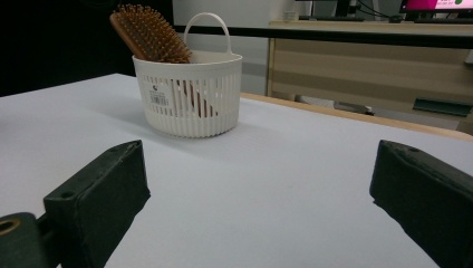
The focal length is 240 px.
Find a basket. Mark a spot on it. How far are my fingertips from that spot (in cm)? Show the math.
Where the fingertips would meet: at (255, 148), depth ≈ 11.2 cm
Basket: at (190, 92), depth ≈ 30.0 cm
Forward = object depth - fingertip depth = 30.0 - 11.2 = 18.8 cm
Right of the fingertips ≈ -6.5 cm
Down from the fingertips ≈ -5.8 cm
Distance = √(forward² + right² + down²) = √(18.8² + (-6.5)² + (-5.8)²) = 20.7 cm
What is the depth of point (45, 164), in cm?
27.4
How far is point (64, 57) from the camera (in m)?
0.987
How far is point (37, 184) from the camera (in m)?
0.241
